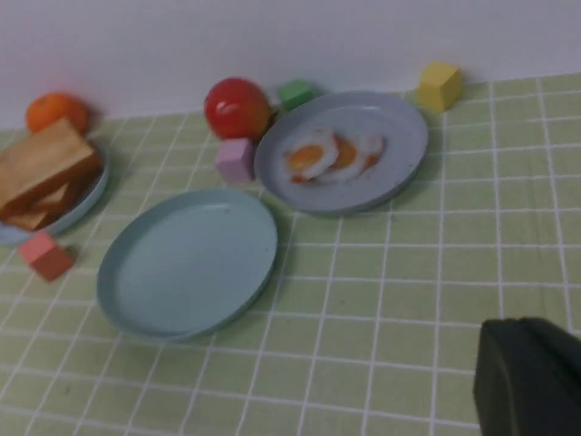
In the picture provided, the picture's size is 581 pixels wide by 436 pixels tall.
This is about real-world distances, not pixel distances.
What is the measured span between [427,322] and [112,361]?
0.931ft

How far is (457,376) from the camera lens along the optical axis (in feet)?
1.342

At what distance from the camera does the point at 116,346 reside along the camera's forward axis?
51.2 cm

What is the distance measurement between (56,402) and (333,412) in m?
0.251

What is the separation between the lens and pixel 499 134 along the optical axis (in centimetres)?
55.9

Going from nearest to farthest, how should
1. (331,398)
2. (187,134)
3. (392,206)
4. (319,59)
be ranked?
(331,398), (392,206), (319,59), (187,134)

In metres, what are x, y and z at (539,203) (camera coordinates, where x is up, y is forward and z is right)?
(0.013, 0.489, 0.222)

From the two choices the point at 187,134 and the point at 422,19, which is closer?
the point at 422,19

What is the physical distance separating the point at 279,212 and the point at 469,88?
0.851 feet

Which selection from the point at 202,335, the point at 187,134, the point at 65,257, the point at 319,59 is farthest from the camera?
the point at 187,134

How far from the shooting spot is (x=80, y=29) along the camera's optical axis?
695 mm

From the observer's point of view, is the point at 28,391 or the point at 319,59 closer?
the point at 28,391

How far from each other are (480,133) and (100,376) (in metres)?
0.439

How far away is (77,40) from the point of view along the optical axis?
708 mm

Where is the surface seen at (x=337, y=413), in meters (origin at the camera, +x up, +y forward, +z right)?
(-0.149, 0.415, 0.036)

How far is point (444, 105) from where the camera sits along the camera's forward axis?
600 mm

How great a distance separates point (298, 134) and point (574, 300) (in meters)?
0.342

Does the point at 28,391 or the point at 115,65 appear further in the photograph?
the point at 115,65

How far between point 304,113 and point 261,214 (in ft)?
0.517

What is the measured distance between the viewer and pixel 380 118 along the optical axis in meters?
0.619

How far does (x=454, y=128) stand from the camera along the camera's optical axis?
58.3cm

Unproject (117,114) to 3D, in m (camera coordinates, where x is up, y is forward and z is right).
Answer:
(0.147, 0.792, -0.246)

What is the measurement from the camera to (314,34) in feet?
2.068
